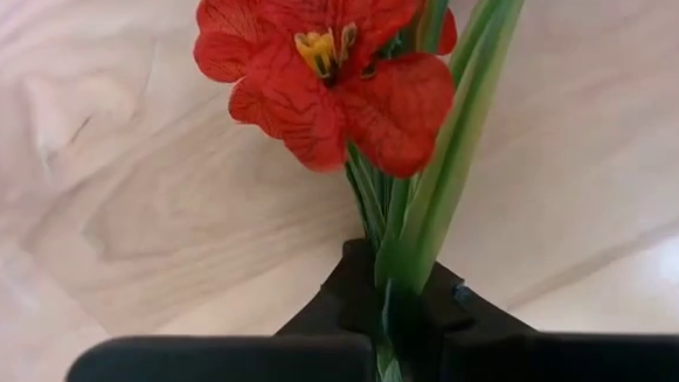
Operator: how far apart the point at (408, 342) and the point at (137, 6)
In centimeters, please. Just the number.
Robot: 9.5
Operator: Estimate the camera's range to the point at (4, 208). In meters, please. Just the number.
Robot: 0.102
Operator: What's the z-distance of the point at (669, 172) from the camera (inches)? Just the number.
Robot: 4.1
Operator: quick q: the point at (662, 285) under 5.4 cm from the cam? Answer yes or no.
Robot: No
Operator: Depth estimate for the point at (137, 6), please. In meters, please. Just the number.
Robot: 0.086
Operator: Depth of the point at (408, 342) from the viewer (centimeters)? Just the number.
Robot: 7.5
